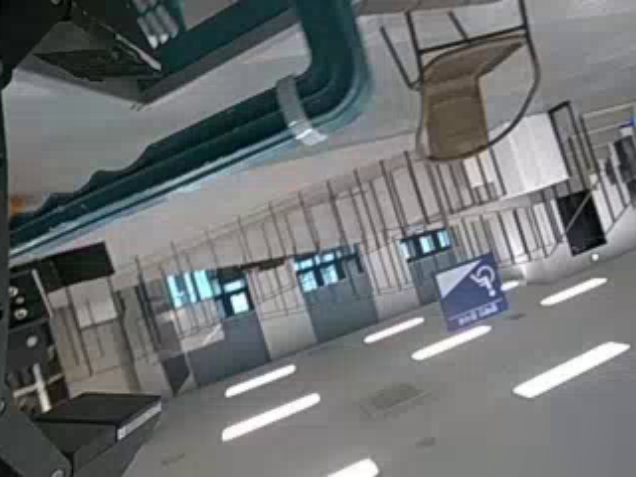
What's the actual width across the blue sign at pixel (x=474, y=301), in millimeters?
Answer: Something like 555 millimeters.
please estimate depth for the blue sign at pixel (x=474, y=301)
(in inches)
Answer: About 149.4 inches from the camera.
